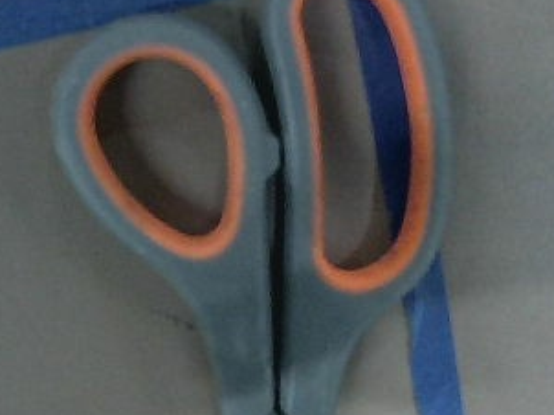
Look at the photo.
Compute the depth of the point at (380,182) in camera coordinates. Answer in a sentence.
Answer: The point at (380,182) lies at roughly 18cm from the camera.
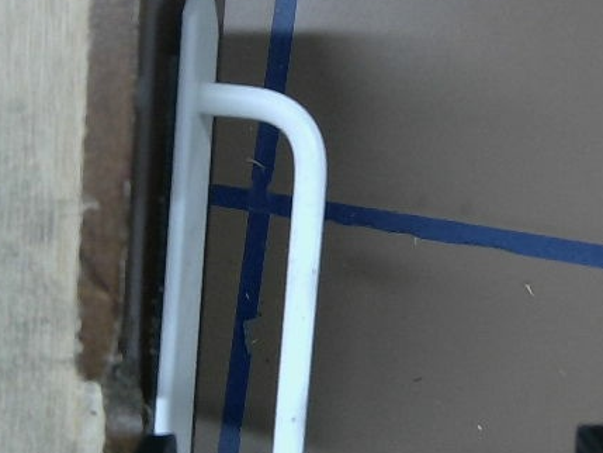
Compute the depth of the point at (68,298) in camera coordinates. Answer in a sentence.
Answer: The point at (68,298) lies at roughly 20cm from the camera.
